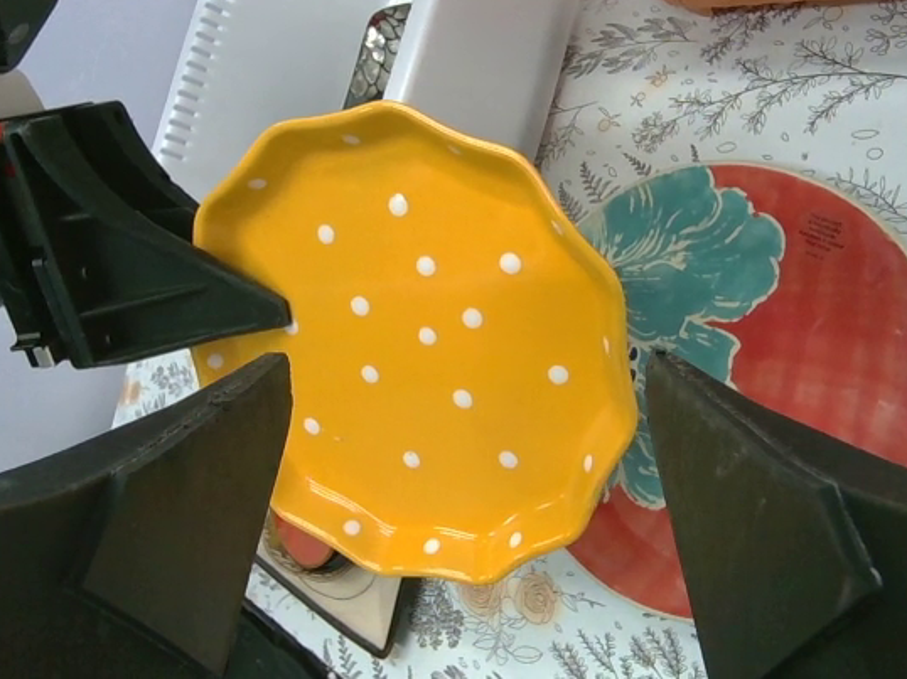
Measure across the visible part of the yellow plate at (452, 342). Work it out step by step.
Physical size ≈ 18.6 cm
Edge pixels: (292, 122), (535, 554)
Apparent size = √((535 − 292)² + (554 − 122)²) = 496 px
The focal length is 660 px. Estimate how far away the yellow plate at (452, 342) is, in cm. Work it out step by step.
Distance = focal length × physical size / apparent size = 660 × 18.6 / 496 = 24.8 cm
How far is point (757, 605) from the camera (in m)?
0.09
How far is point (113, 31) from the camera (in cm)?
80.8
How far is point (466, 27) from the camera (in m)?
0.34
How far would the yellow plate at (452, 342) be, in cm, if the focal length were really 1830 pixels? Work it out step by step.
Distance = focal length × physical size / apparent size = 1830 × 18.6 / 496 = 68.6 cm
